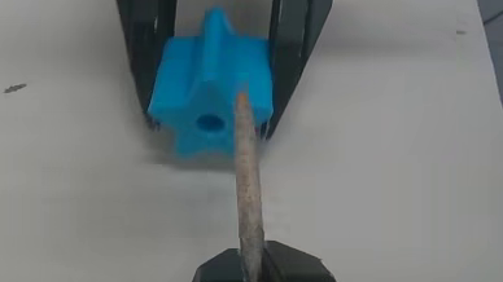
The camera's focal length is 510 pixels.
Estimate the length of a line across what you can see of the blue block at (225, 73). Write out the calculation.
Real size ≈ 3.9 cm
Edge pixels: (169, 126), (263, 39)
Size in the image = sqrt((263 - 169)^2 + (126 - 39)^2) = 128 px
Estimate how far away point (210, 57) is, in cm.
13.6
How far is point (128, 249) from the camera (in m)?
0.148
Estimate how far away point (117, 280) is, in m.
0.143
